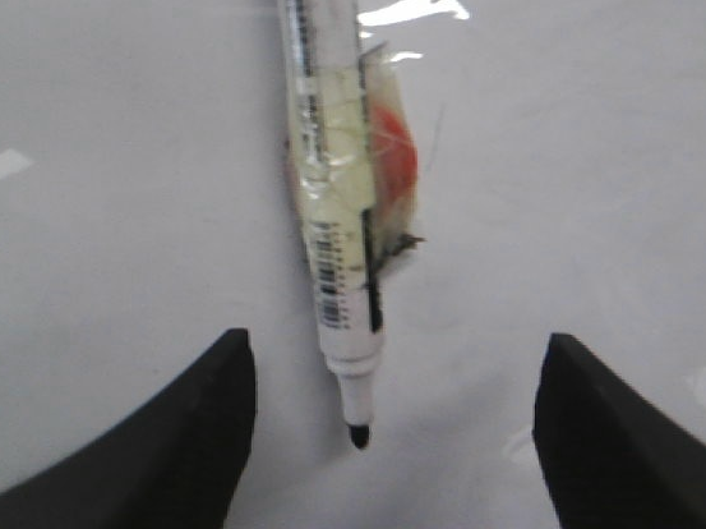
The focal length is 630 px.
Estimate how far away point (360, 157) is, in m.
0.13
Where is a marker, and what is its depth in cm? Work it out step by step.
Position in the image: (336, 196)
Edge pixels: (296, 184), (372, 176)
Size in the image = sqrt((372 - 296)^2 + (184 - 176)^2) = 76 px
Physical size: about 1.6 cm
Distance from the camera = focal length * physical size / size in the image = 630 * 1.6 / 76 = 13.3 cm
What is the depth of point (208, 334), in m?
0.15
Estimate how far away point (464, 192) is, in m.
0.16
